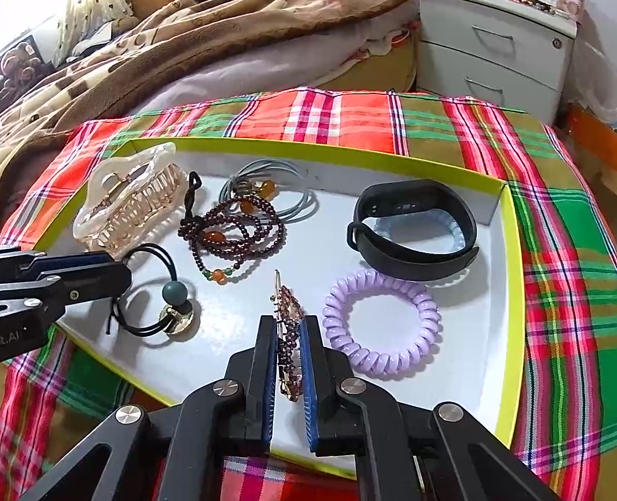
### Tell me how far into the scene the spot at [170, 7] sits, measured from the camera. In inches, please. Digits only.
35.6

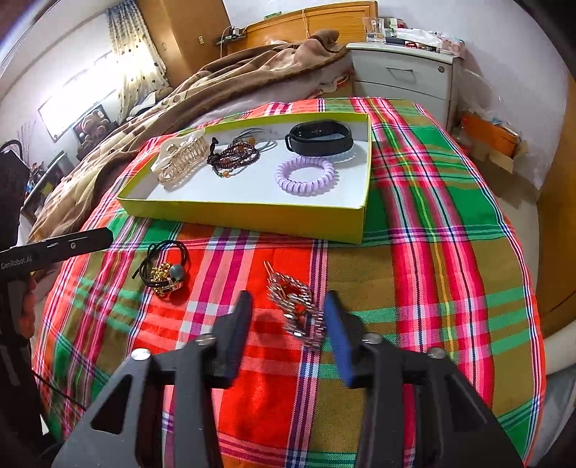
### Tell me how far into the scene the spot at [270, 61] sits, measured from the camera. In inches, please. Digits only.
32.2

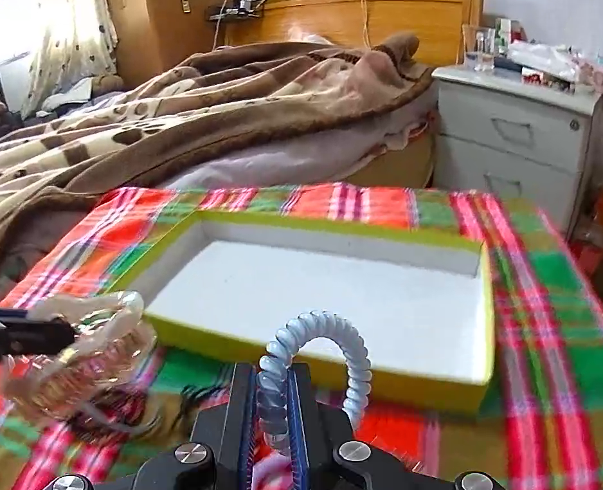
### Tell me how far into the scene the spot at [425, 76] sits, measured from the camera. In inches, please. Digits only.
36.2

